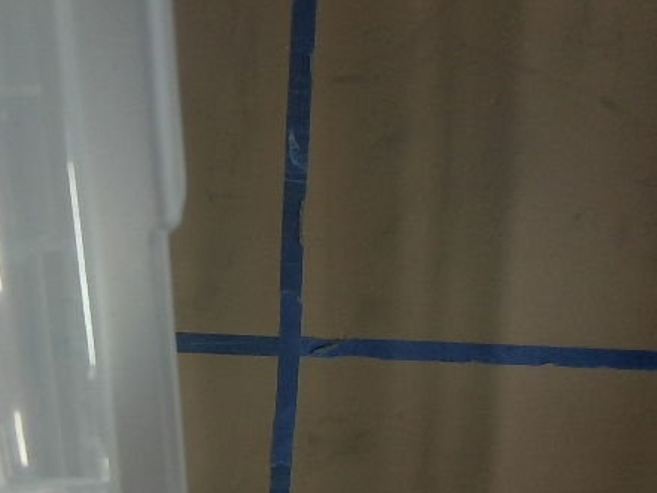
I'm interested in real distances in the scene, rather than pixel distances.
Checking: how far is pixel <14, 253> from pixel <516, 130>? Use a full sentence.
Answer: distance from pixel <14, 253> to pixel <516, 130> is roughly 21.4 centimetres
Checking: how far is pixel <629, 270> from pixel <471, 106>? Use a full sentence.
Answer: distance from pixel <629, 270> to pixel <471, 106> is roughly 10.4 centimetres
Checking: how far is pixel <616, 358> from pixel <517, 157>? Use a full sentence.
Answer: distance from pixel <616, 358> to pixel <517, 157> is roughly 10.7 centimetres
Depth reading at pixel <471, 106>? Use a full sentence.
Answer: The camera is separated from pixel <471, 106> by 29.7 centimetres.
Guess how far pixel <517, 157> is from the lens. Use a full sentence.
Answer: The camera is separated from pixel <517, 157> by 30.3 centimetres.
What's the distance from my viewpoint to pixel <629, 270>? Use a full sentence.
Answer: The distance from the camera to pixel <629, 270> is 31.8 centimetres.
